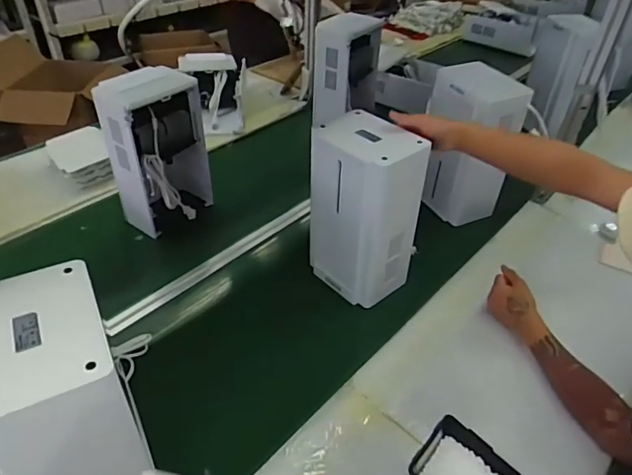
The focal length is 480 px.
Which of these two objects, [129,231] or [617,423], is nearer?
[617,423]

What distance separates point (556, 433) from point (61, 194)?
1331 millimetres

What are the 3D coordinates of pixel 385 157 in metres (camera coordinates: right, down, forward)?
(0.119, -0.137, 0.819)

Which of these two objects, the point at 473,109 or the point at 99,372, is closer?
the point at 99,372

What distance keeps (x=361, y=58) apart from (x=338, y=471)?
115.0cm

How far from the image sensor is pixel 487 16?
7.714ft

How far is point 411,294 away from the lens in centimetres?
104.2

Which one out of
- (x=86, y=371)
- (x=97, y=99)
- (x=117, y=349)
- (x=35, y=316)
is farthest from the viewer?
(x=97, y=99)

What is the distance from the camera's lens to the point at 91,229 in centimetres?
119.8

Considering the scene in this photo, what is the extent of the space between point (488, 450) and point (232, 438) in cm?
44.4

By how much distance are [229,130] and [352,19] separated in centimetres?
50.8

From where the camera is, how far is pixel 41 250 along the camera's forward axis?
45.41 inches

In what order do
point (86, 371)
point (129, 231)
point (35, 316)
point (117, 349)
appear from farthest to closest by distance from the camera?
point (129, 231), point (117, 349), point (35, 316), point (86, 371)

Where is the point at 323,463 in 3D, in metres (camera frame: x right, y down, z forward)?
(0.011, 0.339, 0.718)

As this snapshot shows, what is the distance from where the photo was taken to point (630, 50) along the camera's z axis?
1937 mm

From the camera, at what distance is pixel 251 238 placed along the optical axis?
3.714 feet

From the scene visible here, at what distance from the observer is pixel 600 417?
79.7 cm

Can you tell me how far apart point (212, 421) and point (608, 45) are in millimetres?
1154

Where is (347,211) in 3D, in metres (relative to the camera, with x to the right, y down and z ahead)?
(0.060, -0.050, 0.913)

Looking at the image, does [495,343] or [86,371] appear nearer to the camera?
[86,371]

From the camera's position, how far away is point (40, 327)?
51.6cm

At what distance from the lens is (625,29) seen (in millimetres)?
1956

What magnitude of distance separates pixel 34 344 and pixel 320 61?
1161 mm
